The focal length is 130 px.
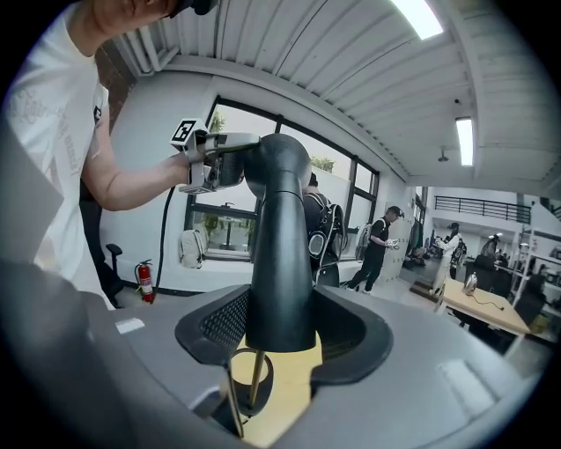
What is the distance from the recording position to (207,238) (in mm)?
1617

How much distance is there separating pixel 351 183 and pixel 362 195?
405 mm

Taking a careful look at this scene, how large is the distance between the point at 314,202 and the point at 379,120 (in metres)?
1.973

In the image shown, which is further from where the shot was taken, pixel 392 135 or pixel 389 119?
pixel 392 135

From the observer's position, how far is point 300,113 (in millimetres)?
1517

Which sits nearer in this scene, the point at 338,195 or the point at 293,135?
the point at 293,135

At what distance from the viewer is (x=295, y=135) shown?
1829 millimetres

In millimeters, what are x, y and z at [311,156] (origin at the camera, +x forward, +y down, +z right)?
(1987, -1109, 499)

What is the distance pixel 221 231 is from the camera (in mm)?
1671

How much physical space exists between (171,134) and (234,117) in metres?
0.853

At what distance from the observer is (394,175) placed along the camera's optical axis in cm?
251.3

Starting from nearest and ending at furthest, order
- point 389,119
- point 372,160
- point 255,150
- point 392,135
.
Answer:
1. point 255,150
2. point 389,119
3. point 392,135
4. point 372,160

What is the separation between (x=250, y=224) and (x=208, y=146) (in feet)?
5.293

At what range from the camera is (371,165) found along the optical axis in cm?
245.0

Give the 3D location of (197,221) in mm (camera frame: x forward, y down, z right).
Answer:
(1532, -36, -1048)

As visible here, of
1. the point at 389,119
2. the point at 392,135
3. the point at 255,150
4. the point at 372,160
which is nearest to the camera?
the point at 255,150

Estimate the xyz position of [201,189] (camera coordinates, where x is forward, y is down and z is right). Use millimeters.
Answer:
(237, -69, -157)

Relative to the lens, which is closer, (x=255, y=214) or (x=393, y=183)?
(x=255, y=214)

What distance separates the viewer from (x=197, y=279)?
4.463 feet

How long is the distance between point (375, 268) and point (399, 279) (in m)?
1.636

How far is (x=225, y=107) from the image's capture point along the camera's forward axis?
1.375 metres

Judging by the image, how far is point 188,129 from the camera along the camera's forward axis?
0.193m

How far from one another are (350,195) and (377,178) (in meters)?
1.118
